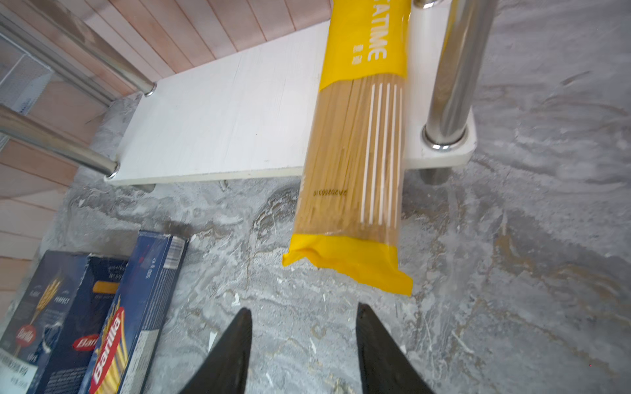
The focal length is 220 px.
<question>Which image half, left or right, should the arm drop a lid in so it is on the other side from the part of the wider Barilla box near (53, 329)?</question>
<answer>right</answer>
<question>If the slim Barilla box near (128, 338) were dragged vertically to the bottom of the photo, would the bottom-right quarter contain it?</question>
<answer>no</answer>
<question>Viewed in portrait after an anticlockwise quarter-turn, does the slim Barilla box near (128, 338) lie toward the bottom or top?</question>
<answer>bottom</answer>
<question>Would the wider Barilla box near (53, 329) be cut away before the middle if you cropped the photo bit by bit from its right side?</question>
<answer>no</answer>
